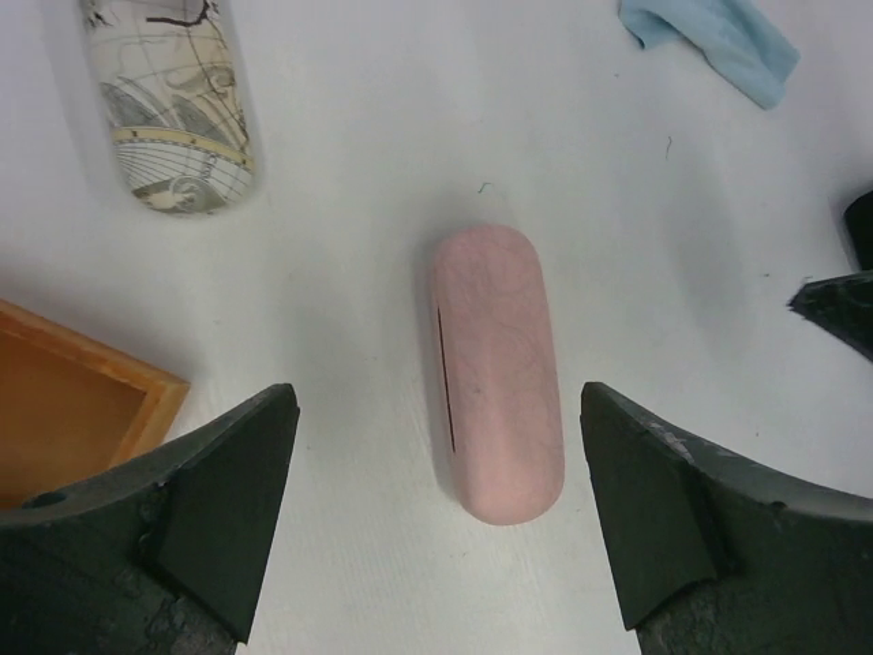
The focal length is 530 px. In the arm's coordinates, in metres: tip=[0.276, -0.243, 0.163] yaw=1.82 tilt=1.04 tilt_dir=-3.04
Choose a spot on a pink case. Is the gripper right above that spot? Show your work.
Pink case: pixel (495, 347)
Spot straight below the gripper: (375, 399)
Offset right in the image ~ 0.055 m
Offset up in the image ~ 0.025 m
Image right, in the arm's axes = (cos(yaw), sin(yaw)) = (cos(1.82), sin(1.82)) = (-0.247, 0.969)
Image up, in the arm's axes = (-sin(yaw), cos(yaw)) = (-0.969, -0.247)
Move = offset right * image right + offset up * image up = 0.055 * (-0.247, 0.969) + 0.025 * (-0.969, -0.247) = (-0.038, 0.047) m
Target = tip + move = (0.276, -0.243) + (-0.038, 0.047) = (0.238, -0.196) m
Distance to move = sqrt((-0.038)**2 + 0.047**2) = 0.060 m
Lined up (within 0.02 m)? 0.060 >= 0.02, so no
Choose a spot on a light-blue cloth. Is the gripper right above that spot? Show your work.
Light-blue cloth: pixel (741, 44)
Spot straight below the gripper: (375, 399)
Offset right in the image ~ 0.246 m
Offset up in the image ~ 0.242 m
Image right, in the arm's axes = (cos(yaw), sin(yaw)) = (cos(1.82), sin(1.82)) = (-0.247, 0.969)
Image up, in the arm's axes = (-sin(yaw), cos(yaw)) = (-0.969, -0.247)
Move = offset right * image right + offset up * image up = 0.246 * (-0.247, 0.969) + 0.242 * (-0.969, -0.247) = (-0.295, 0.179) m
Target = tip + move = (0.276, -0.243) + (-0.295, 0.179) = (-0.019, -0.064) m
Distance to move = sqrt((-0.295)**2 + 0.179**2) = 0.345 m
Lined up (within 0.02 m)? 0.345 >= 0.02, so no
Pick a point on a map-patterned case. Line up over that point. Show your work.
Map-patterned case: pixel (158, 51)
Spot straight below the gripper: (375, 399)
Offset right in the image ~ -0.107 m
Offset up in the image ~ 0.156 m
Image right, in the arm's axes = (cos(yaw), sin(yaw)) = (cos(1.82), sin(1.82)) = (-0.247, 0.969)
Image up, in the arm's axes = (-sin(yaw), cos(yaw)) = (-0.969, -0.247)
Move = offset right * image right + offset up * image up = -0.107 * (-0.247, 0.969) + 0.156 * (-0.969, -0.247) = (-0.125, -0.142) m
Target = tip + move = (0.276, -0.243) + (-0.125, -0.142) = (0.151, -0.385) m
Distance to move = sqrt((-0.125)**2 + (-0.142)**2) = 0.189 m
Lined up to begin with (within 0.02 m)? 0.189 >= 0.02, so no
